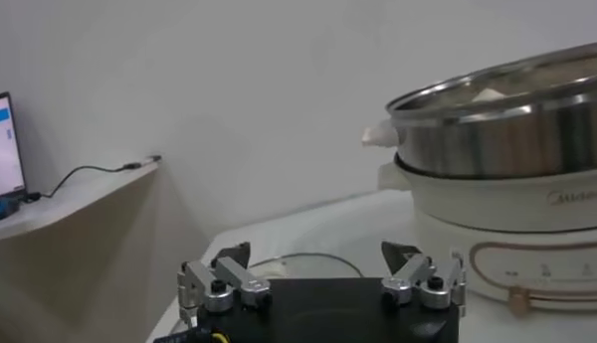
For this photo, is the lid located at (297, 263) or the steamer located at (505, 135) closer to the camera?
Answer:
the steamer
